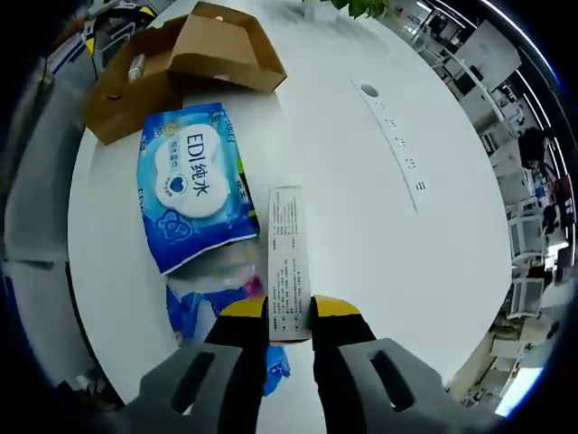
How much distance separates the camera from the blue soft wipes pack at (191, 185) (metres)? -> approx. 0.16 metres
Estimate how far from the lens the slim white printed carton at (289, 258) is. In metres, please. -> approx. 0.13 metres
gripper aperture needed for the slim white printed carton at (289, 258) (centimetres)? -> approx. 3 centimetres
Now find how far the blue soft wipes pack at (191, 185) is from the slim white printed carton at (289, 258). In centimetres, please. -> approx. 11 centimetres
